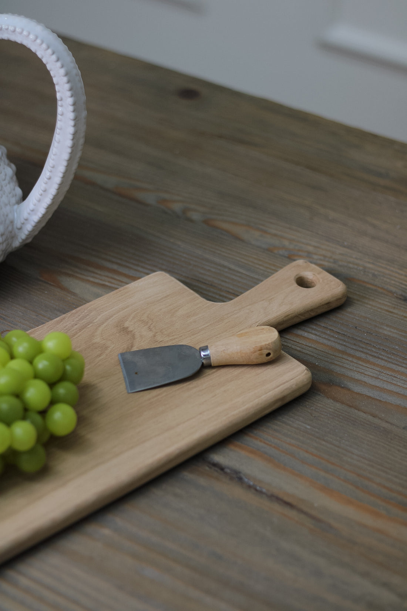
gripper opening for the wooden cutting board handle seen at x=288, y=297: 4.4 cm
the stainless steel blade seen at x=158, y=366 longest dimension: 5.7 cm
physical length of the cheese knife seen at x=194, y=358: 11.6 cm
